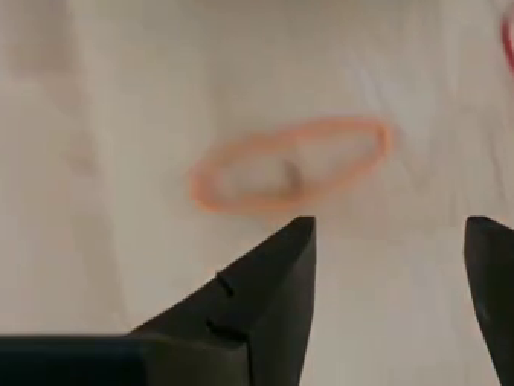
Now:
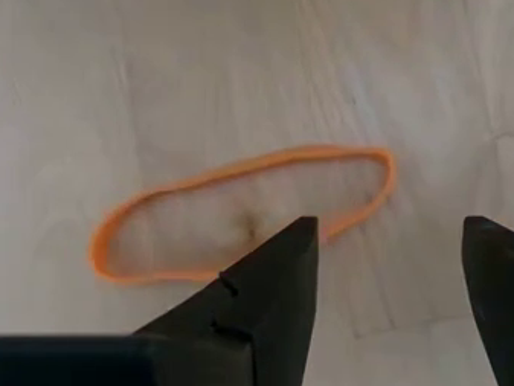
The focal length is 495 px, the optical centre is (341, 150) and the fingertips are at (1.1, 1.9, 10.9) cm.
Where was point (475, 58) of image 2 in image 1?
[442, 59]
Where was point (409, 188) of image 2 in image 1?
[397, 148]
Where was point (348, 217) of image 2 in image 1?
[357, 168]
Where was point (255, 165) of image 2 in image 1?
[297, 135]
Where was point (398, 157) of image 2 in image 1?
[390, 127]
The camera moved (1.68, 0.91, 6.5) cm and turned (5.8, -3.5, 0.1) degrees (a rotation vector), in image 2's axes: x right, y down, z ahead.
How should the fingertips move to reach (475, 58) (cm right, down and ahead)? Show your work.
In image 1: (442, 59)
Lens distortion: small
Without the rotation = (442, 59) rotated by (-5.8, 3.5, -0.1) degrees = (472, 109)
Parallax in y = 109 - 58 = 51 px
Pixels from centre = 109 - 150 = -41 px
Depth = (focal length * move down - pixels from centre * move ahead) / parallax = (495 * 0.91 - (-41) * 6.5) / 51 = (450.45 - (-266.5)) / 51 = 716.95 / 51 = 14.1 cm
Right of the camera = (x - centre x) * depth / focal length = (475 - 341) * 14.1 / 495 = 3.8 cm
Down from the camera = (y - centre y) * depth / focal length = (58 - 150) * 14.1 / 495 = -2.6 cm
From the fingertips = (right, down, depth) - fingertips = (3.8, -2.6, 14.1) - (1.1, 1.9, 10.9) = (2.7, -4.5, 3.2) cm
Between the fingers? no
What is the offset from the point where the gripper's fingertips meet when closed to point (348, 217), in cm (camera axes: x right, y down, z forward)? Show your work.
In image 1: (357, 168)
Lens distortion: small
Without the rotation = (357, 168) rotated by (-5.8, 3.5, -0.1) degrees = (388, 219)
Parallax in x = 388 - 348 = 40 px
Pixels from centre = 388 - 341 = 47 px
Depth = (focal length * move right - pixels from centre * move ahead) / parallax = (495 * 1.68 - 47 * 6.5) / 40 = (831.6 - 305.5) / 40 = 526.1 / 40 = 13.2 cm
Right of the camera = (x - centre x) * depth / focal length = (348 - 341) * 13.2 / 495 = 0.2 cm
Down from the camera = (y - centre y) * depth / focal length = (217 - 150) * 13.2 / 495 = 1.8 cm
From the fingertips = (right, down, depth) - fingertips = (0.2, 1.8, 13.2) - (1.1, 1.9, 10.9) = (-0.9, -0.1, 2.3) cm
Between the fingers? no
